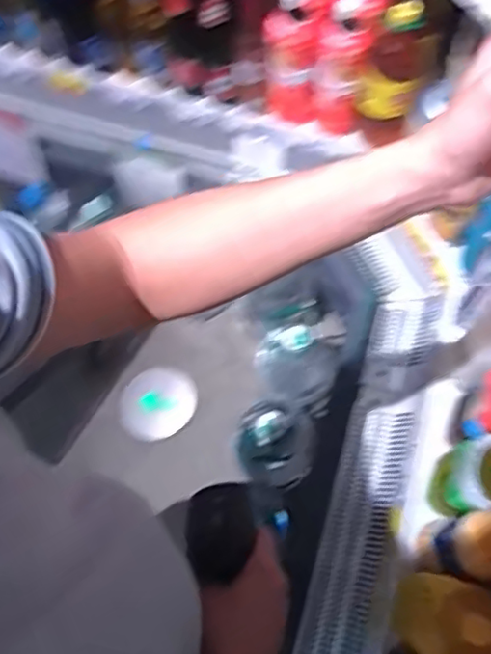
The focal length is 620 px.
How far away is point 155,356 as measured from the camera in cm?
168.3

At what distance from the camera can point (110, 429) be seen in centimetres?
161.7

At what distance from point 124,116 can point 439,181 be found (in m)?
1.20

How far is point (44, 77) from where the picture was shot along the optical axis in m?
1.50

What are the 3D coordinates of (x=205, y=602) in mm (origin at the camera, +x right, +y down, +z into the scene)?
(-32, 223, 511)

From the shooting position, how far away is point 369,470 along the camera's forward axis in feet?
4.01

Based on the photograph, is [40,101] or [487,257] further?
[40,101]

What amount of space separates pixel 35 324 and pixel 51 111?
1.27 meters

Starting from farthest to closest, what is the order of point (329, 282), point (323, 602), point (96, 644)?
1. point (329, 282)
2. point (323, 602)
3. point (96, 644)

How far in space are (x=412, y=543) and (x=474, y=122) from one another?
2.874 feet

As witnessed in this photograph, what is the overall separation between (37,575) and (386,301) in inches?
44.31

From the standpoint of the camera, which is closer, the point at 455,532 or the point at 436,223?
the point at 455,532

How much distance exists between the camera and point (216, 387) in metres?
1.64

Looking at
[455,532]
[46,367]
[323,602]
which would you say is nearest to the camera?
[455,532]

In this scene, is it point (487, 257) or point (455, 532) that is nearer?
point (455, 532)

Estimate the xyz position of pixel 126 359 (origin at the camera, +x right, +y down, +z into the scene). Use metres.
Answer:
(-0.312, 0.085, 1.660)

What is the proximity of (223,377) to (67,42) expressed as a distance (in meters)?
0.87

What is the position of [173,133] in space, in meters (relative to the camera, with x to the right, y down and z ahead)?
(-0.163, -0.439, 1.405)

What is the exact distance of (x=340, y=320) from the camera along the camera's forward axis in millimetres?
1665

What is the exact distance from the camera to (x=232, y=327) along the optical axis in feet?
5.51

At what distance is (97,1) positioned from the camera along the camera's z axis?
1274 millimetres

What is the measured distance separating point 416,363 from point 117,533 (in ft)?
3.11

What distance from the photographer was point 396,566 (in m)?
1.07
